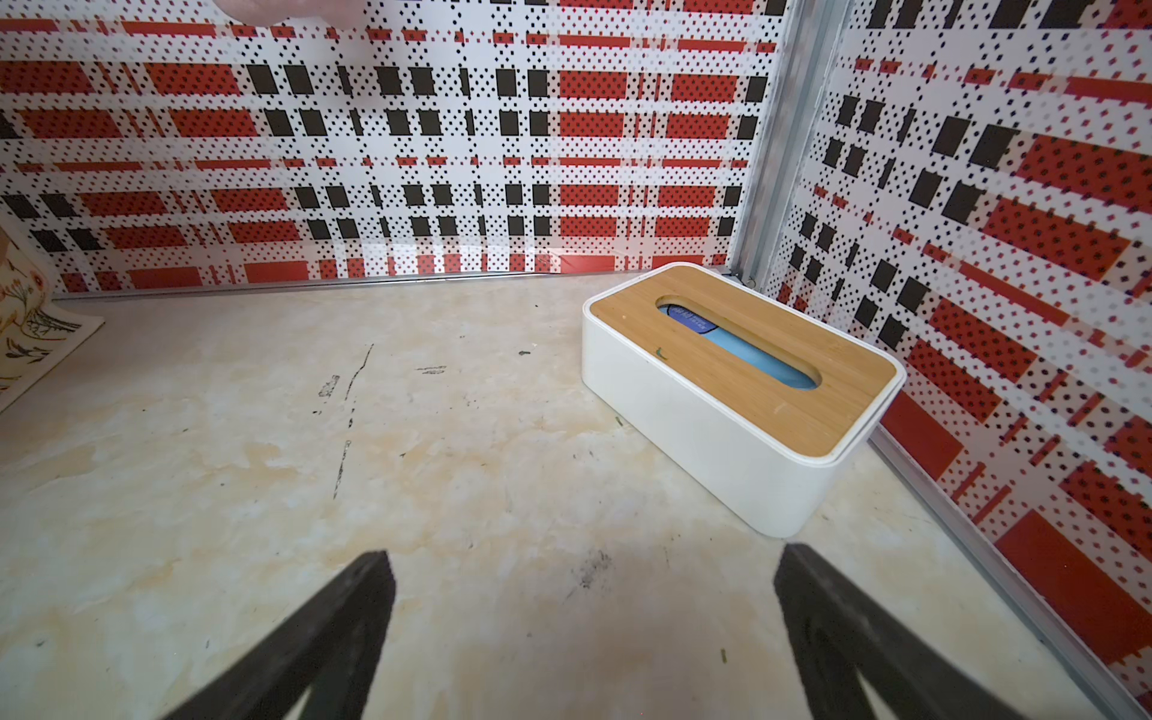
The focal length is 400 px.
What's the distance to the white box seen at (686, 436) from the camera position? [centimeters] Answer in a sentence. The camera sees the white box seen at (686, 436) at a depth of 24.0cm.
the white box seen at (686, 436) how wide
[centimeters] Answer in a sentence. Measured across, the white box seen at (686, 436) comes to 17.9cm.
